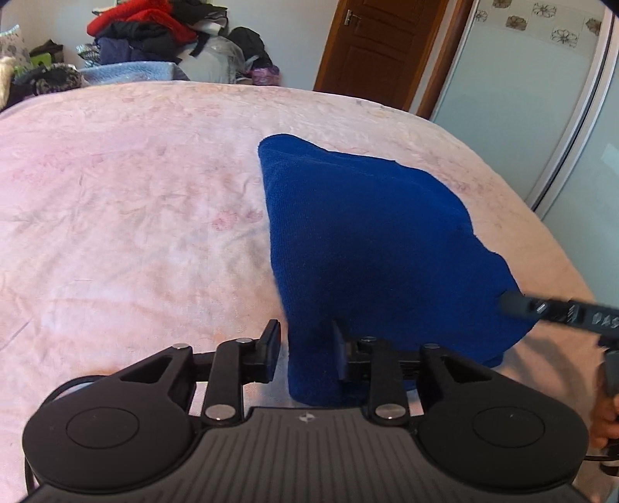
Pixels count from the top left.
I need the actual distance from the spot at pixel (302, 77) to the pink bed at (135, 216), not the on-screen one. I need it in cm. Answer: Around 237.2 centimeters.
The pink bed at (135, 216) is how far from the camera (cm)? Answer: Around 22.2 centimeters.
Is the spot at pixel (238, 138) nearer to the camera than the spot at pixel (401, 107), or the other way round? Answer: The spot at pixel (238, 138).
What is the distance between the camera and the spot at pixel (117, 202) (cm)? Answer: Around 22.6 centimeters.
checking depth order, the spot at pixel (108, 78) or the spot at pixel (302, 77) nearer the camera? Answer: The spot at pixel (108, 78).
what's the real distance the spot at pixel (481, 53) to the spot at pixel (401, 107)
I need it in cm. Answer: Around 155.4 centimeters.
